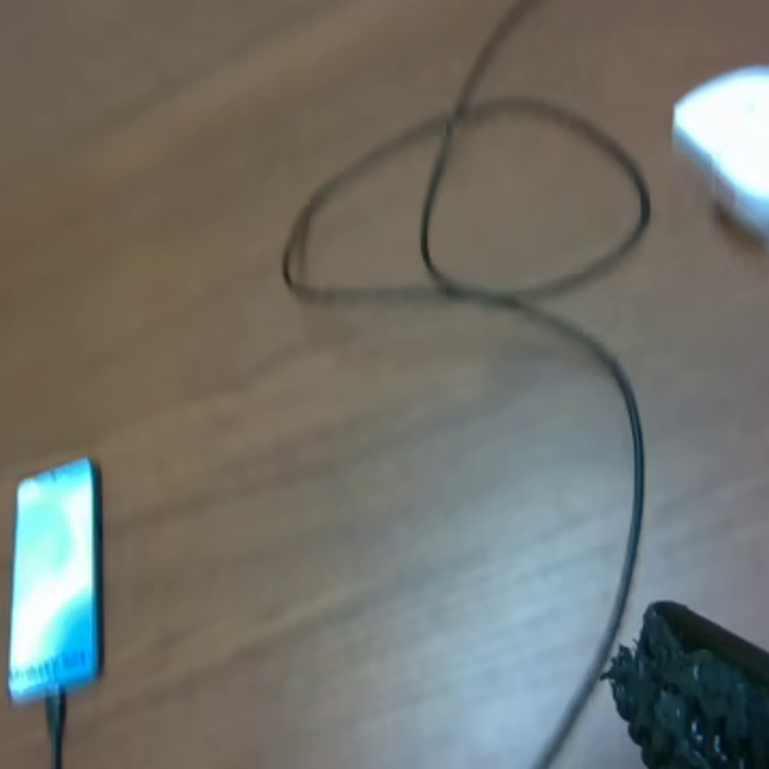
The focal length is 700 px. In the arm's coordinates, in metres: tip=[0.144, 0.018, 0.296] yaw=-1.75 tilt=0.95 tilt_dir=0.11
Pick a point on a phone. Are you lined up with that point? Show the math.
Phone: at (56, 588)
Going straight down, the gripper lands at: (531, 705)
Error right in the picture ≈ -0.314 m
Error up in the picture ≈ 0.076 m
Picture right, in the arm's axes = (cos(yaw), sin(yaw)) = (cos(-1.75), sin(-1.75)) = (-0.178, -0.984)
Picture up, in the arm's axes = (-sin(yaw), cos(yaw)) = (0.984, -0.178)
Move = error right × picture right + error up × picture up = -0.314 × (-0.178, -0.984) + 0.076 × (0.984, -0.178) = (0.131, 0.295) m
Goal = tip + move = (0.144, 0.018) + (0.131, 0.295) = (0.275, 0.313) m
Distance to move = √(0.131² + 0.295²) = 0.323 m
Lined up (within 0.02 m)? 0.323 ≥ 0.02, so no
